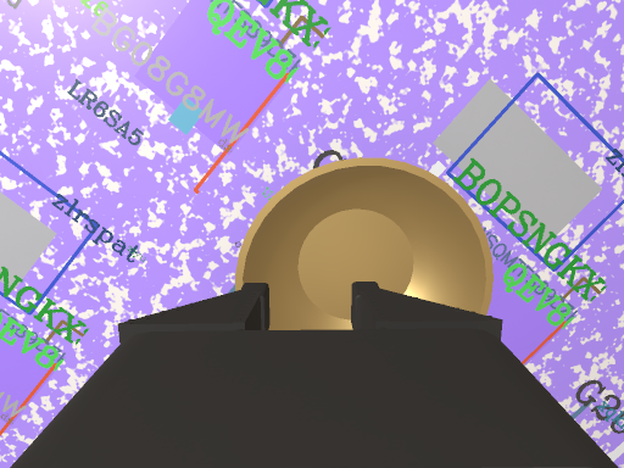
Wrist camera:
Which of the point at [277, 12] and the point at [556, 347] is at the front, depth-wise? Return JSON.
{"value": "point at [277, 12]"}
the depth at the bowl at [365, 241] in cm? Return JSON.
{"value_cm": 20.4}
What's the distance to the point at [495, 290] from the camera position in cm? Return JSON.
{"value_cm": 21.5}
How far into the scene is the point at [156, 229], counting from the camera in cm? Return JSON.
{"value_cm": 20.5}
What's the camera's distance to the point at [223, 269] in cm? Return JSON.
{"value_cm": 21.0}
Estimate the distance from the camera to the point at [411, 162]. (in cm) Return JSON.
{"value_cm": 20.1}
